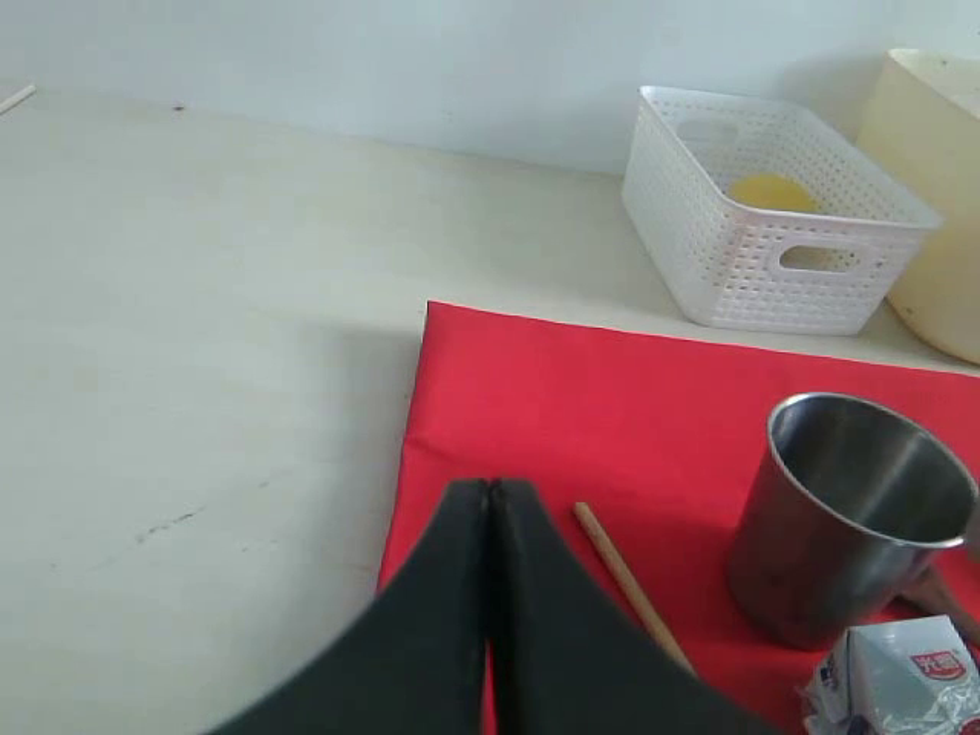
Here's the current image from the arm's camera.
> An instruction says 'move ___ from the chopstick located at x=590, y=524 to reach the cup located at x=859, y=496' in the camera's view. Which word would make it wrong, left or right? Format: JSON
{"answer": "left"}
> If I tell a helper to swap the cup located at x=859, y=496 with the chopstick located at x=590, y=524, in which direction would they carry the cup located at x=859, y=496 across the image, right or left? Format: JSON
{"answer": "left"}
